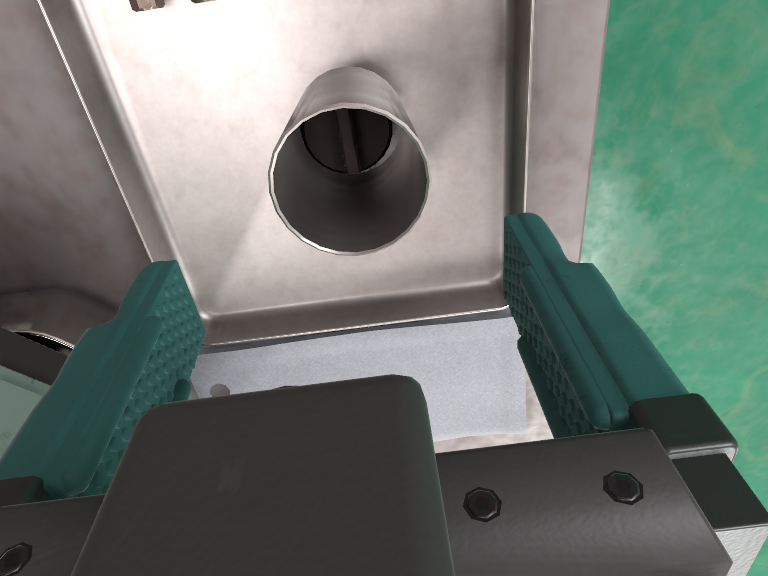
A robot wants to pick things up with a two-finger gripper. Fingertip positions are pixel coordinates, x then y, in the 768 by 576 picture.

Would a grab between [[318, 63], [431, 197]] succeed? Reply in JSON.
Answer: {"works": true}

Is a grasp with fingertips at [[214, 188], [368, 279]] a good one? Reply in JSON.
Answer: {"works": false, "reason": "slips"}

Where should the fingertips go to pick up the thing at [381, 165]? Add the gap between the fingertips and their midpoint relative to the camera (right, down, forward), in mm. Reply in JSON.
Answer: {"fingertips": [[252, 155], [447, 164]], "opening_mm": 90, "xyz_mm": [-15, -59, 240]}

